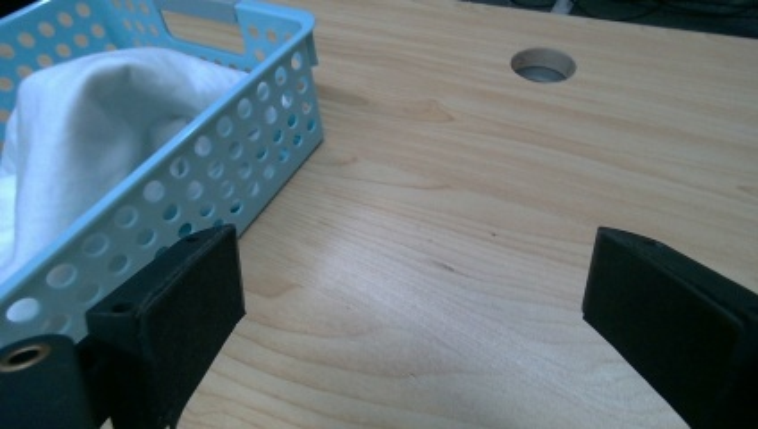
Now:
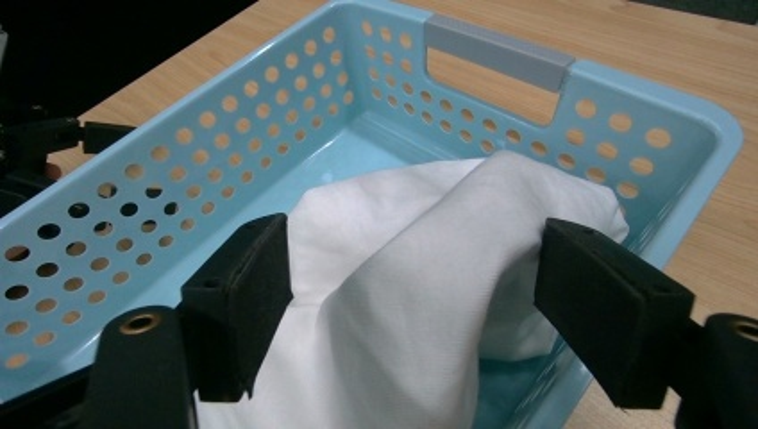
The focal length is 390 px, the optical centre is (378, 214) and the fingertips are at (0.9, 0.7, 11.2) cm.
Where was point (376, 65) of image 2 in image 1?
[134, 35]
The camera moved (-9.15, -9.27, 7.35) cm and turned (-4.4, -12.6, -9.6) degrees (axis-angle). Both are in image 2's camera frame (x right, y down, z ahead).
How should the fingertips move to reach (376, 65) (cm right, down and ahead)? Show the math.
In image 1: (134, 35)
Lens distortion: small
Without the rotation = (134, 35) rotated by (4.4, 12.6, 9.6) degrees = (265, -13)
Shift in x = 265 − 376 = -111 px
Pixels from centre = 265 − 378 = -113 px
Depth = (focal length × move right − pixels from centre × move ahead) / shift = (390 × (-9.15) − (-113) × 7.35) / (-111) = (-3568.5 − (-830.55)) / (-111) = -2737.95 / (-111) = 24.7 cm
Right of the camera = (x − centre x) × depth / focal length = (376 − 378) × 24.7 / 390 = -0.1 cm
Down from the camera = (y − centre y) × depth / focal length = (65 − 214) × 24.7 / 390 = -9.4 cm
Offset = (right, down, depth) − fingertips = (-0.1, -9.4, 24.7) − (0.9, 0.7, 11.2) = (-1.0, -10.1, 13.5) cm
If I closed now, would that point be between the fingertips? no
